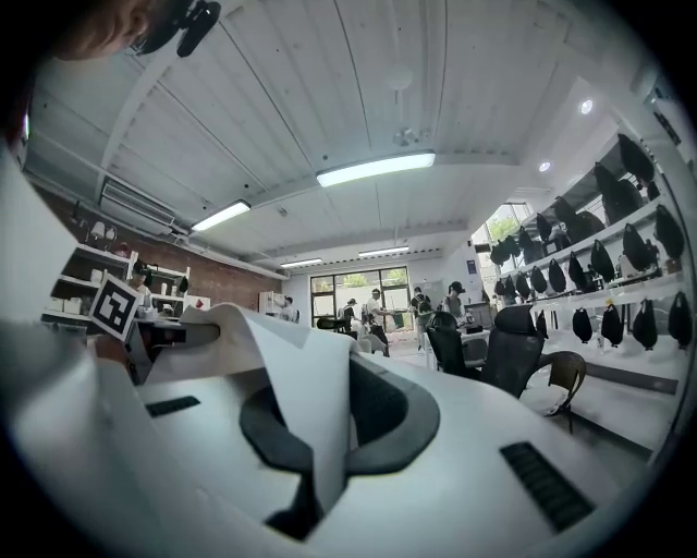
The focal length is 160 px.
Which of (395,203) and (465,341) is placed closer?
(465,341)

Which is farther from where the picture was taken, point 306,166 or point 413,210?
point 413,210

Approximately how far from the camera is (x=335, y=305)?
4.545 metres

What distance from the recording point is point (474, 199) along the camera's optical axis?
2.318 m

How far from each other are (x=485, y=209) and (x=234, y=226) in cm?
480.6

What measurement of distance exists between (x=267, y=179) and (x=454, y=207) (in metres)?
3.105

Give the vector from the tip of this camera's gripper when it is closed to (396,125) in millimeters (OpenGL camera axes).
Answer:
(490, 1501, -1149)

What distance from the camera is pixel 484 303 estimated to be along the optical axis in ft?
12.837

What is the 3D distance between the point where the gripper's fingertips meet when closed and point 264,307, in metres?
5.103

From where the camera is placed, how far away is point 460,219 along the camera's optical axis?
299.8cm

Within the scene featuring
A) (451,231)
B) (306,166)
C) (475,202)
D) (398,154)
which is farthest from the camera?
(451,231)

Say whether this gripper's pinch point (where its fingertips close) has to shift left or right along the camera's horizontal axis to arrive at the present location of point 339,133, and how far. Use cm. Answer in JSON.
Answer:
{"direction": "left", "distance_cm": 7.8}

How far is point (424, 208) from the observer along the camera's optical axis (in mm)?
2674

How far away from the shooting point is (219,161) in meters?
1.391

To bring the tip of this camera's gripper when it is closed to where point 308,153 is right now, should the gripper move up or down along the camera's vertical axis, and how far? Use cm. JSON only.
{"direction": "up", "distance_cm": 137.5}

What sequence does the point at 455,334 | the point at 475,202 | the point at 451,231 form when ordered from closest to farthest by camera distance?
1. the point at 455,334
2. the point at 475,202
3. the point at 451,231

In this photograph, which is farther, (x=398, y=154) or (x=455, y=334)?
(x=398, y=154)

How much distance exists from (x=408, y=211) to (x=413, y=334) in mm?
3257

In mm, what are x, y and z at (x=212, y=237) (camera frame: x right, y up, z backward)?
(-2949, 791, -2955)

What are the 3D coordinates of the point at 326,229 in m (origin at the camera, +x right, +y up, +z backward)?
(-0.439, 0.889, -3.247)

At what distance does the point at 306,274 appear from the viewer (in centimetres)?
469.5

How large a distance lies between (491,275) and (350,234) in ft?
14.863

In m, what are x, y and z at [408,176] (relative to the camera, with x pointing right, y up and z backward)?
(0.819, 1.303, -1.939)

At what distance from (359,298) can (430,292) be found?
197.5cm

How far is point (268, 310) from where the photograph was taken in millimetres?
4444

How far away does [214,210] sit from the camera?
219.8 centimetres

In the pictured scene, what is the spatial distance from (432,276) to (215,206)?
5.152 m
